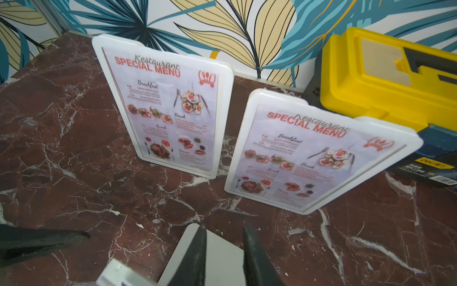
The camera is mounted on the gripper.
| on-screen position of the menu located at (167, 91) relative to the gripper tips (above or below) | above |
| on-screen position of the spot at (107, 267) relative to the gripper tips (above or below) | below |
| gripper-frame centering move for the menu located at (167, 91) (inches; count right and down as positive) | (-3.0, -1.9) |
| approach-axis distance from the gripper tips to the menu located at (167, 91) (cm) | 15.3 |
